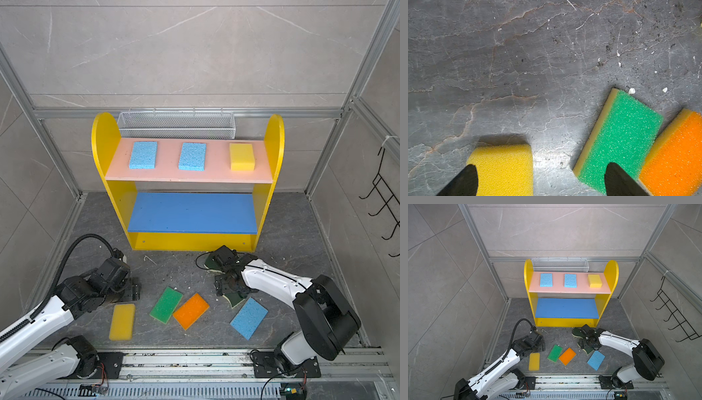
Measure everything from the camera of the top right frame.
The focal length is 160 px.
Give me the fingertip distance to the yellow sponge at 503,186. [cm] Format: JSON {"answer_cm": 10.4}
